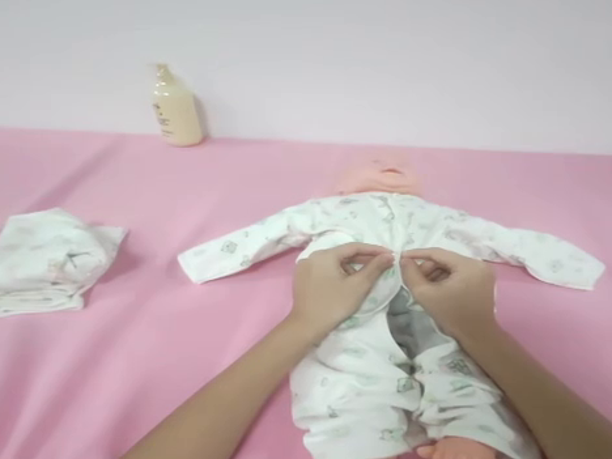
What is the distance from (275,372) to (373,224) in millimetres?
215

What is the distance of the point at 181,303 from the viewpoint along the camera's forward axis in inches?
17.17

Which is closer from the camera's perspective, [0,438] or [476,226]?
[0,438]

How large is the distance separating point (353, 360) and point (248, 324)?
0.15m

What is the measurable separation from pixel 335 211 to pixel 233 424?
0.30 metres

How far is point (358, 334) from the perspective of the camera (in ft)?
1.02

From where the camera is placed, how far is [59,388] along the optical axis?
1.109 ft

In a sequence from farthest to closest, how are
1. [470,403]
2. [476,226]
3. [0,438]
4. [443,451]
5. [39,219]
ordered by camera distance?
[39,219], [476,226], [0,438], [470,403], [443,451]

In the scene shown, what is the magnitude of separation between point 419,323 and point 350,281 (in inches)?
3.43

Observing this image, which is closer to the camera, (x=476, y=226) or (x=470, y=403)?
(x=470, y=403)

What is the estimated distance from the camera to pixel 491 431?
0.812 feet

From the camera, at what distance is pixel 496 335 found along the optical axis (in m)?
0.30

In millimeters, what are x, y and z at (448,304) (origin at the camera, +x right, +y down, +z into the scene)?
(113, 77, 306)

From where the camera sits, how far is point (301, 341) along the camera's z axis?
30.2 centimetres

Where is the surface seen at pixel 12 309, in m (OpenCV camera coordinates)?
(-0.306, 0.112, 0.434)

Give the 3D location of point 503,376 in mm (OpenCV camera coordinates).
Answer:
(150, 146, 281)

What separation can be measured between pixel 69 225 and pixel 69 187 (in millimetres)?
229

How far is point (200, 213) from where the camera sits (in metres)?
0.64

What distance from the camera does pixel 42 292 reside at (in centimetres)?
44.3

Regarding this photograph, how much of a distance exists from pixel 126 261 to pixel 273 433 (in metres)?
0.34

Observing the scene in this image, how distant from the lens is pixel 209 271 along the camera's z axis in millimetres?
467

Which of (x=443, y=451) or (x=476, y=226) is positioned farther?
(x=476, y=226)

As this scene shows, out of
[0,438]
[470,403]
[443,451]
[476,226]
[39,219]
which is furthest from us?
[39,219]
